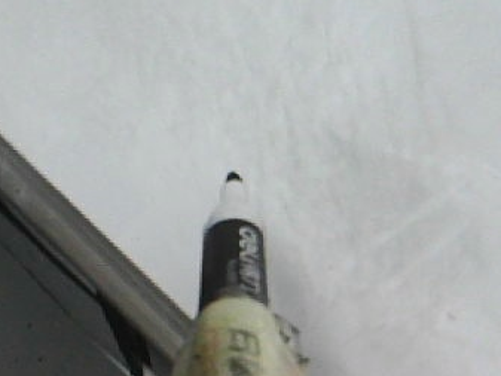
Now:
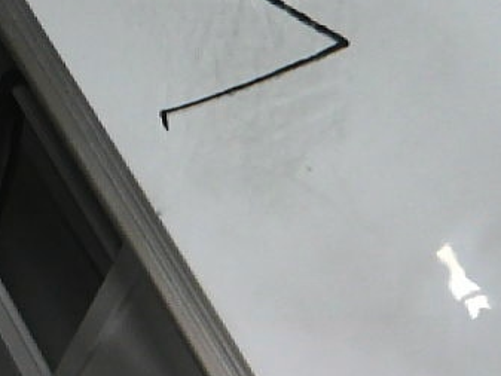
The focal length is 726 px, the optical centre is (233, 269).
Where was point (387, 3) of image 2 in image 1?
[484, 80]
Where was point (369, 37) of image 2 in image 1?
[475, 132]
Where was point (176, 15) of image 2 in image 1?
[222, 169]
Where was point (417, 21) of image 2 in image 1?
out of view
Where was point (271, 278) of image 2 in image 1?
out of view
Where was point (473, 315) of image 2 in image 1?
out of view
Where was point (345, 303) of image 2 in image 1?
out of view
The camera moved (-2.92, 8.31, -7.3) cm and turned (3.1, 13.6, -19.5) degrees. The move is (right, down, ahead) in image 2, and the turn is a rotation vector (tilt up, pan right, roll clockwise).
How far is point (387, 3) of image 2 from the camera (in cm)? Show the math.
In image 1: (484, 80)
Lens distortion: small
Without the rotation = (484, 80) rotated by (-3.1, -13.6, 19.5) degrees = (342, 190)
Parallax in y = 190 − 3 = 187 px
Pixels from centre = 190 − 269 = -79 px
Depth = (focal length × move down − pixels from centre × move ahead) ÷ parallax = (726 × 8.31 − (-79) × (-7.3)) ÷ 187 = (6033.06 − 576.7) ÷ 187 = 5456.36 ÷ 187 = 29.2 cm
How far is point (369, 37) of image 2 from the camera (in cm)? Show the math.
In image 1: (475, 132)
Lens distortion: small
Without the rotation = (475, 132) rotated by (-3.1, -13.6, 19.5) degrees = (320, 233)
Parallax in y = 233 − 37 = 196 px
Pixels from centre = 233 − 269 = -36 px
Depth = (focal length × move down − pixels from centre × move ahead) ÷ parallax = (726 × 8.31 − (-36) × (-7.3)) ÷ 196 = (6033.06 − 262.8) ÷ 196 = 5770.26 ÷ 196 = 29.4 cm
